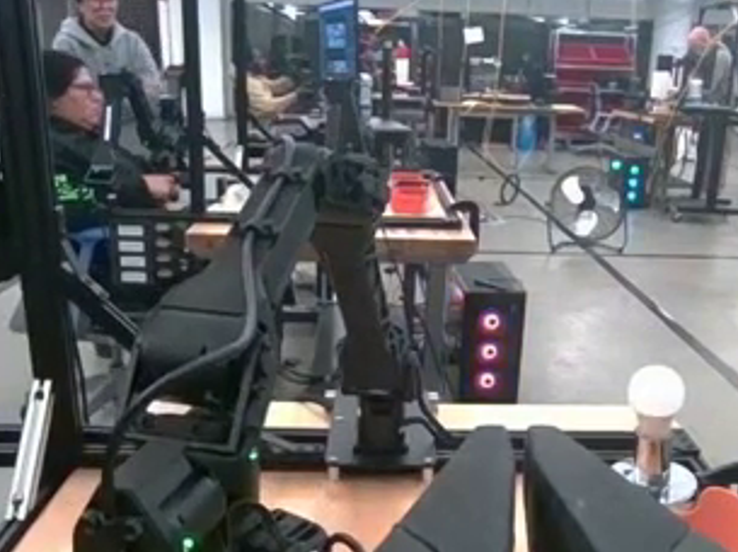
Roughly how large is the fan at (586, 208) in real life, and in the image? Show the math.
Real span ~ 54.5 cm
Edge pixels: (586, 168), (586, 245)
Span in the image = 245 - 168 = 77 px
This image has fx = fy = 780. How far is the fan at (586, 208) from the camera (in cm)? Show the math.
Distance = focal length * real span / span in the image = 780 * 54.5 / 77 = 552.1 cm
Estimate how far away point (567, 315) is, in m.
4.460
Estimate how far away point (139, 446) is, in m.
0.422
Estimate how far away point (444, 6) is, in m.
4.851
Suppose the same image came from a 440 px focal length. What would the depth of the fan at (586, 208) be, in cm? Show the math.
Distance = focal length * real span / span in the image = 440 * 54.5 / 77 = 311.4 cm
